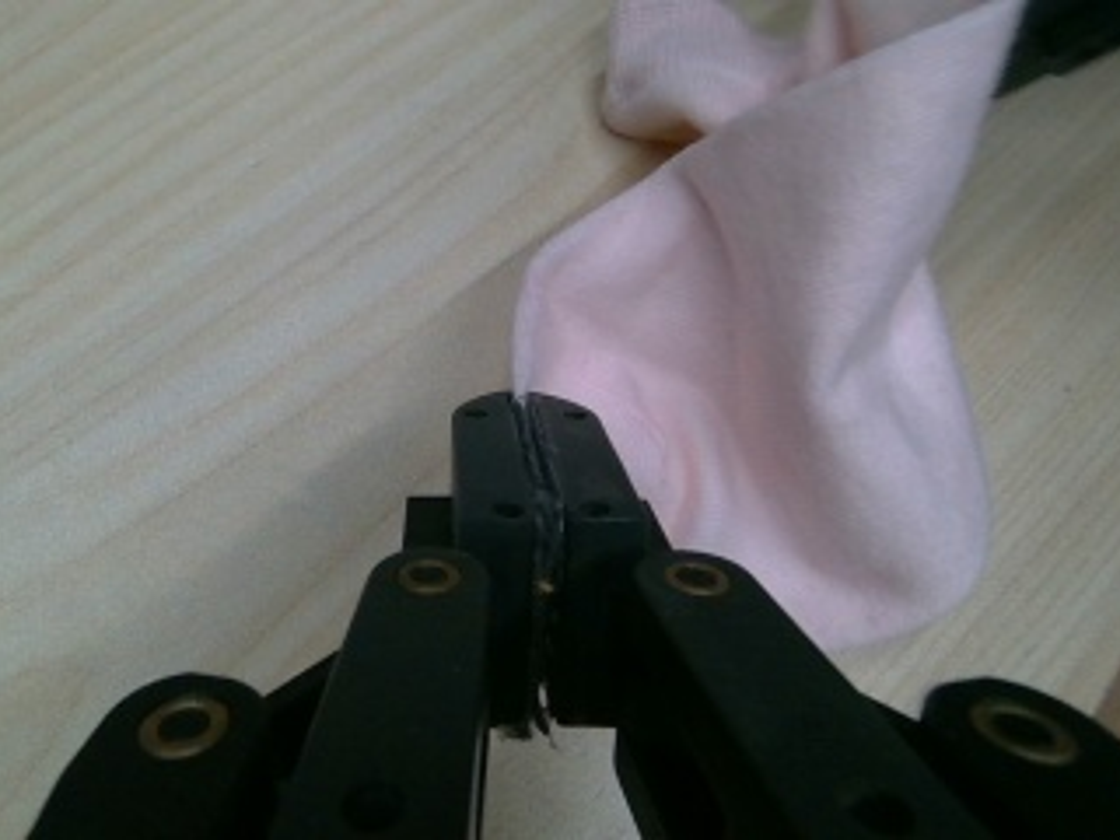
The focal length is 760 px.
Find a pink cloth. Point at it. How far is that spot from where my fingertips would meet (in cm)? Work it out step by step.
Where the fingertips would meet: pixel (524, 463), depth ≈ 11.2 cm
Pink cloth: pixel (729, 320), depth ≈ 10.8 cm
Forward = object depth − fingertip depth = 10.8 − 11.2 = -0.4 cm
Right of the fingertips ≈ 2.9 cm
Down from the fingertips ≈ -2.1 cm
Distance = √(forward² + right² + down²) = √((-0.4)² + 2.9² + (-2.1)²) = 3.6 cm
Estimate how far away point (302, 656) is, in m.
0.11
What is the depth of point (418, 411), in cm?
12.7
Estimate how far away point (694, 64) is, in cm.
13.0
